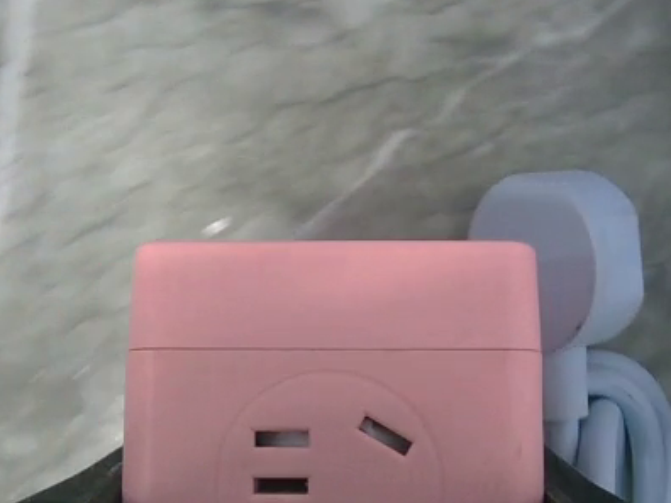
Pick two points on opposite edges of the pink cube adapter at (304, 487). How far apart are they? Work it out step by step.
Physical size ≈ 5.6 cm
Opposite edges: (124, 486), (540, 489)
Size in the image = √((540 - 124)² + (489 - 486)²) = 416 px
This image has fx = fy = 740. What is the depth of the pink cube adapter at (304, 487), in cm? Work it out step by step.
Distance from the camera = focal length · physical size / size in the image = 740 · 5.6 / 416 = 10.0 cm
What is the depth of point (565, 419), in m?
0.155
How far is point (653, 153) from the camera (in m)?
0.164
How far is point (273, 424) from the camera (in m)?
0.097
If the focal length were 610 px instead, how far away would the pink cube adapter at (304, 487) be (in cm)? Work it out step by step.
Distance from the camera = focal length · physical size / size in the image = 610 · 5.6 / 416 = 8.2 cm
